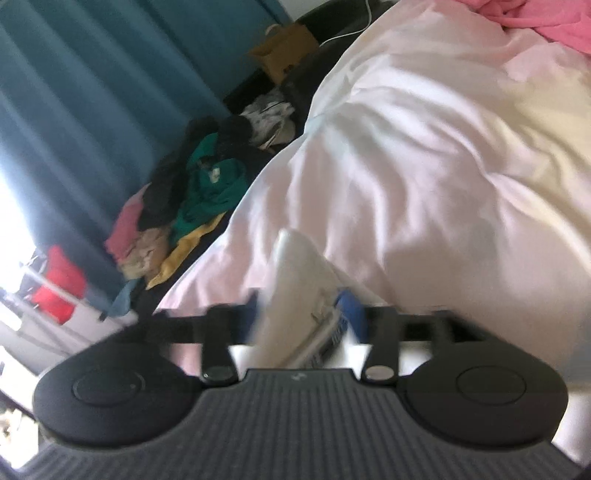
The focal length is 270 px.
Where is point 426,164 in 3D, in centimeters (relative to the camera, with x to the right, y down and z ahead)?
(11.0, -5.5, 21.9)

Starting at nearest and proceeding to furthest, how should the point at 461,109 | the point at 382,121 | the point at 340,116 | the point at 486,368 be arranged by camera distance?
the point at 486,368, the point at 461,109, the point at 382,121, the point at 340,116

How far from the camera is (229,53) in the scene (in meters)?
1.089

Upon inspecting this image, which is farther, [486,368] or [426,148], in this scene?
[426,148]

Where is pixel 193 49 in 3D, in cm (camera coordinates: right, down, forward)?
(-49.1, -81.8, 100.0)

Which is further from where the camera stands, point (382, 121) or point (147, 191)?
point (147, 191)

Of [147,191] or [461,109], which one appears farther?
[147,191]

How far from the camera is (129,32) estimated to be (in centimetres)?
81.4

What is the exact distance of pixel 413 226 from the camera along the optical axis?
20.2cm

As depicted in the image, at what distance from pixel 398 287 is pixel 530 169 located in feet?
0.496

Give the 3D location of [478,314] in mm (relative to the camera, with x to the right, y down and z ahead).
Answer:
(115, 56, 145)

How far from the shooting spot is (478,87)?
231mm

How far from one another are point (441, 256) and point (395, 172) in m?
0.090

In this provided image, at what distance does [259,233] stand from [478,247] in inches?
7.73

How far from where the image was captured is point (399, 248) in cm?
20.1

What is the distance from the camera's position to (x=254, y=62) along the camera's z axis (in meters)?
1.161

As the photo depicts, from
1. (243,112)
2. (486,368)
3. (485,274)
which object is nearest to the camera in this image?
(486,368)

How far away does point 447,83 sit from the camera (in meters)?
0.243

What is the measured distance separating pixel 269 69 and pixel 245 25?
0.359m

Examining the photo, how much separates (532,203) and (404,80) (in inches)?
8.04

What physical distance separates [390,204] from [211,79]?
3.920 ft

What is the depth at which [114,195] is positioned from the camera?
1.015 m

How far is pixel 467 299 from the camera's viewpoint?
15.4 centimetres
